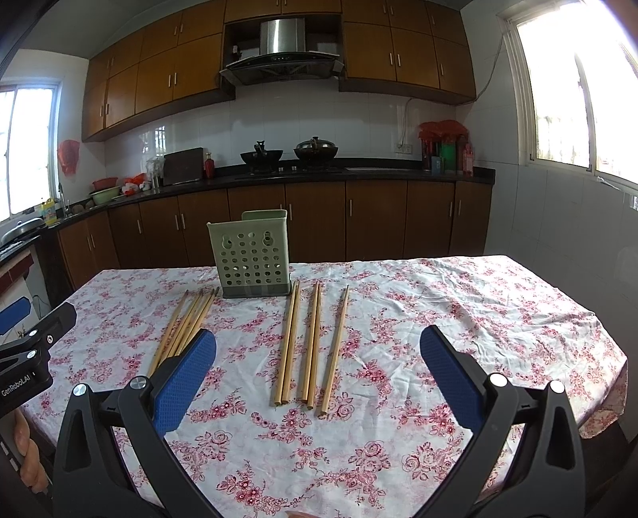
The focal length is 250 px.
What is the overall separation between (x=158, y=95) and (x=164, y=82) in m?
0.117

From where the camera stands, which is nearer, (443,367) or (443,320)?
(443,367)

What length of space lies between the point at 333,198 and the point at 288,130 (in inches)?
33.09

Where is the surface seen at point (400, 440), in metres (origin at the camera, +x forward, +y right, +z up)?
(0.178, 0.078, -0.173)

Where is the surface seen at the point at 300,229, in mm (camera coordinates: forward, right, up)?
(1586, -120, 191)

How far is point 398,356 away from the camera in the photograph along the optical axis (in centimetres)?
28.3

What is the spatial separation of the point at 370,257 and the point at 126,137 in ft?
8.722

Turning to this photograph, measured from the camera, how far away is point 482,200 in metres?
1.533

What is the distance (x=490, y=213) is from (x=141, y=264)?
9.268 feet

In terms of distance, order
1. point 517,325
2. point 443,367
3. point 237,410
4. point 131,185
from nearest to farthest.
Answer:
1. point 443,367
2. point 237,410
3. point 517,325
4. point 131,185

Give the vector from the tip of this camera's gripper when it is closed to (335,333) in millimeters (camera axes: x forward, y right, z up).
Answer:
(207, 23, -69)

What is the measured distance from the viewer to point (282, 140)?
73.89 inches

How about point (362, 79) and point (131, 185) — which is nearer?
point (362, 79)

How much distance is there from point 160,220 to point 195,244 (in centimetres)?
34.3

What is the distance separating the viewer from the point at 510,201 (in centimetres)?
131.5

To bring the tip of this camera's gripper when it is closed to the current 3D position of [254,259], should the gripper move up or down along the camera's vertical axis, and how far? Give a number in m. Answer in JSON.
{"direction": "up", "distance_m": 0.034}

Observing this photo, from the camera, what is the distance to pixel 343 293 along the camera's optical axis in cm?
44.4

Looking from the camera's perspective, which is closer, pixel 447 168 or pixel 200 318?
pixel 200 318

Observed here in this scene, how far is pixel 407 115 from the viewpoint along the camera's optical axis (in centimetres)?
181.2

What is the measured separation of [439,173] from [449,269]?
4.698 feet

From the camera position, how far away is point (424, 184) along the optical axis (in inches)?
58.77

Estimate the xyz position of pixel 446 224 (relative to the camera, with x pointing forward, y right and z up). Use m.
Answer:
(1.602, 0.928, 0.245)

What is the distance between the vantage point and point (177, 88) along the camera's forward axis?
131.0cm

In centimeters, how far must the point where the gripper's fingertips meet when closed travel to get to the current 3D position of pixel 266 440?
15.5

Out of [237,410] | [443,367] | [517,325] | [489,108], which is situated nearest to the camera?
[443,367]

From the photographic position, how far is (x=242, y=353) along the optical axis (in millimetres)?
298

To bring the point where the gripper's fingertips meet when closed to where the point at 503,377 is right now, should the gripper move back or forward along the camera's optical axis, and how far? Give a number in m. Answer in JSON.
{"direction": "back", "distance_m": 0.070}
